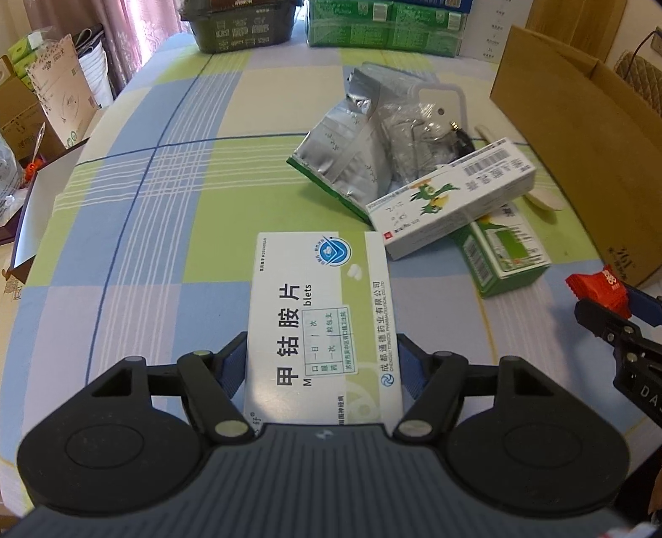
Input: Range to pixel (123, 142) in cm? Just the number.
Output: 29.0
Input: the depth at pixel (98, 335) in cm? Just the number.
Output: 17.9
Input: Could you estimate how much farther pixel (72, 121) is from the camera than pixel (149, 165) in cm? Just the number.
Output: 45.9
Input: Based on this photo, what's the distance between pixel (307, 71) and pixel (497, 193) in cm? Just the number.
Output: 32.0
